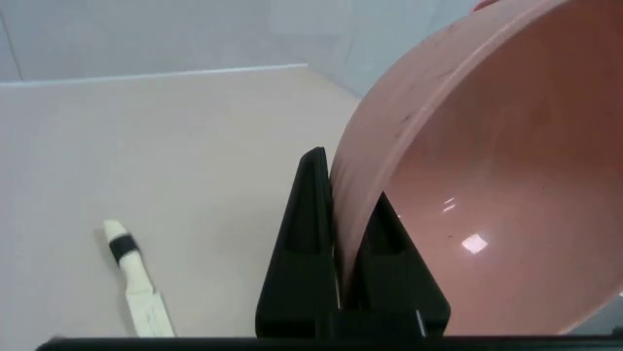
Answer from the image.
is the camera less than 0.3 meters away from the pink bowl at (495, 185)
Yes.

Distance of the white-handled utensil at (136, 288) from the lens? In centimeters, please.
30.0 centimeters.

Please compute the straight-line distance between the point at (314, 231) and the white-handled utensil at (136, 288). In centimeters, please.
28.3 centimeters.

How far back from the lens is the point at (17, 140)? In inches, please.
16.4 inches.

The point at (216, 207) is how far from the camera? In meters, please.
0.421 meters.

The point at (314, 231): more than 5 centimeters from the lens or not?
Yes.

